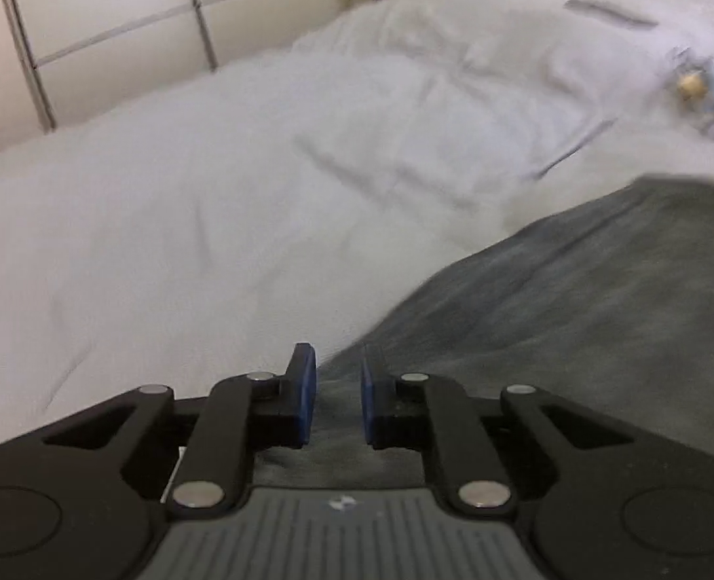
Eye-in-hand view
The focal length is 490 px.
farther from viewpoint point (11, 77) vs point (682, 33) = point (11, 77)
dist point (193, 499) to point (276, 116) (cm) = 65.4
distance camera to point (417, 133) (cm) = 52.4
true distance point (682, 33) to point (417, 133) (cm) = 54.8
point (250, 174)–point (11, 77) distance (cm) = 197.3
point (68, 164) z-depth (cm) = 59.6
